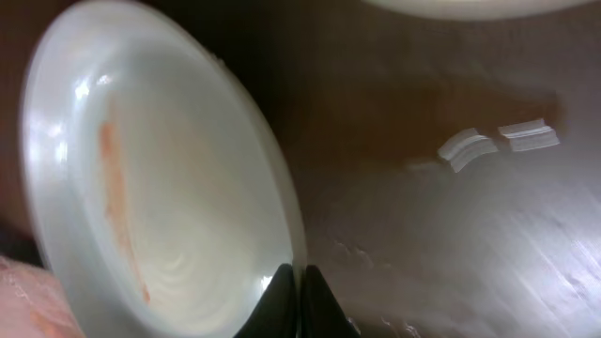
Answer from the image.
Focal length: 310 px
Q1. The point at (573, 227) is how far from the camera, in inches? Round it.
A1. 5 inches

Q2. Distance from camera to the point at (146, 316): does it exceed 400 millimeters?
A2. no

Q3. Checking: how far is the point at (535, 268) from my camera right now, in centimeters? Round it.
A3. 13 centimeters

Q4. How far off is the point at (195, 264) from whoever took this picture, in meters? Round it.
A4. 0.17 meters

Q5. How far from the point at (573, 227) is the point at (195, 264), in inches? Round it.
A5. 7 inches

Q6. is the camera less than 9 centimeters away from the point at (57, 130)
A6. no

